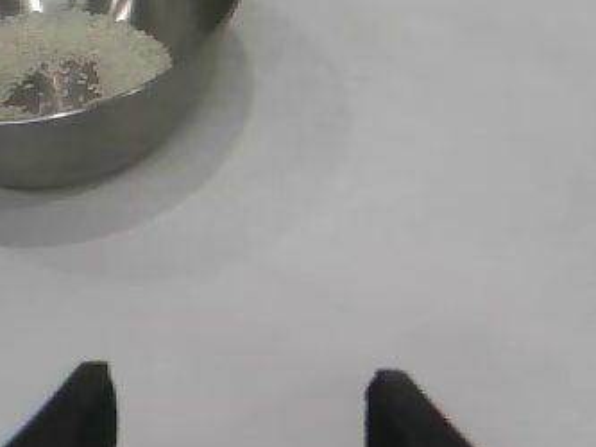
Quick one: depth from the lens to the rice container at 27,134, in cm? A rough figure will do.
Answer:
The camera is 28 centimetres from the rice container at 27,134.
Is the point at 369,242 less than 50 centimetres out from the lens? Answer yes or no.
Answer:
yes
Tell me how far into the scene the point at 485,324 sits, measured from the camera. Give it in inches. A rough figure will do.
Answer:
Looks like 12 inches.
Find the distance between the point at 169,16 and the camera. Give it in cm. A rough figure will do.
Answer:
About 37 centimetres from the camera.
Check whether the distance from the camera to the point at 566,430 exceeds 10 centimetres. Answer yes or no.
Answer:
yes
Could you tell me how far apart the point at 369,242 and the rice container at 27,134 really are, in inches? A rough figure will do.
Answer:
Straight line: 5 inches.
